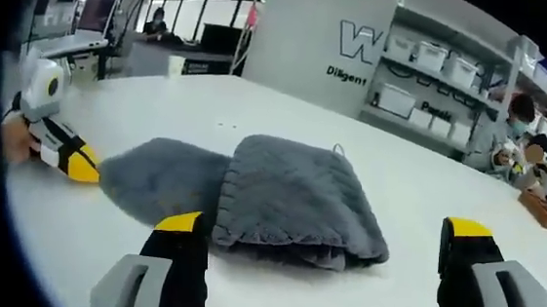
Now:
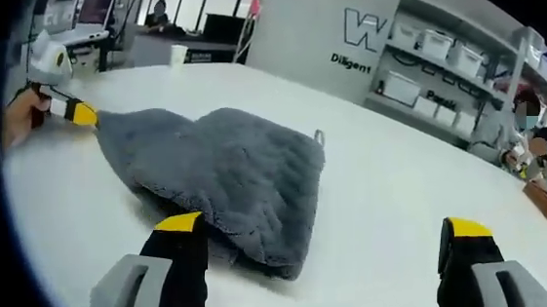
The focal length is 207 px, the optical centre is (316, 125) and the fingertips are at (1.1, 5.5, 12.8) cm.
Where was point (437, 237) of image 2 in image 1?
[437, 239]
